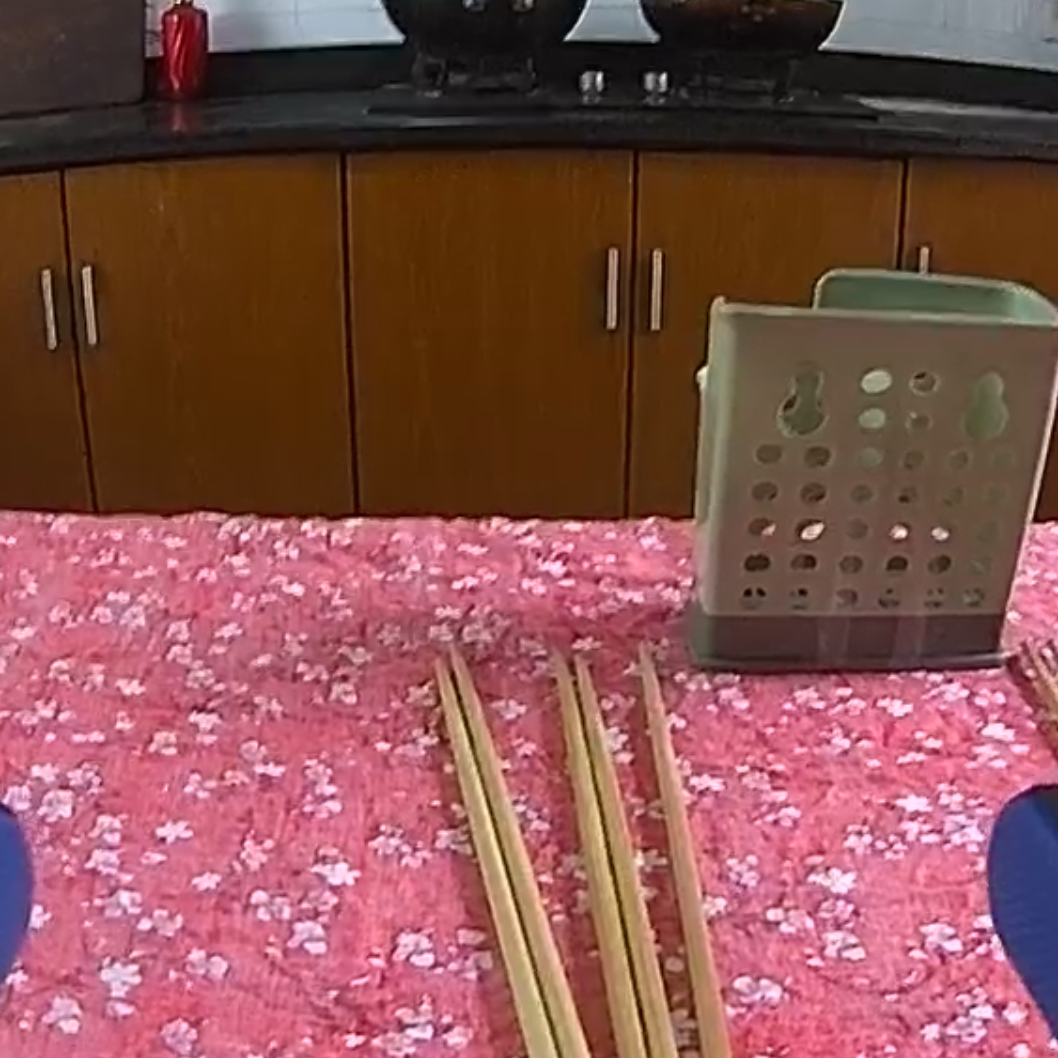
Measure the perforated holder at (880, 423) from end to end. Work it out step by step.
Actual span: about 15.6 cm
Edge pixels: (869, 667), (893, 273)
Span in the image = sqrt((893 - 869)^2 + (667 - 273)^2) = 395 px
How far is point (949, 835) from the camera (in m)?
0.339
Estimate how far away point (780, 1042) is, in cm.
26.4
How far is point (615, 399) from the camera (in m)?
1.596
